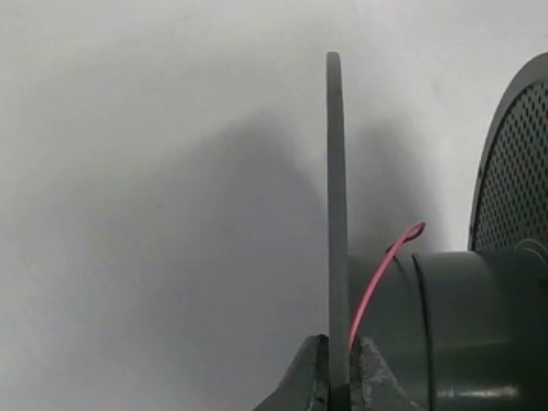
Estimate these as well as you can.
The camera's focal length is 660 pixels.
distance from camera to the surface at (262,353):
12.1 in
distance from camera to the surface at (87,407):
11.7 in
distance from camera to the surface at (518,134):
8.0 in
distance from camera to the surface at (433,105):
12.7 in
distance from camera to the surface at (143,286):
11.9 in
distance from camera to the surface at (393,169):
12.5 in
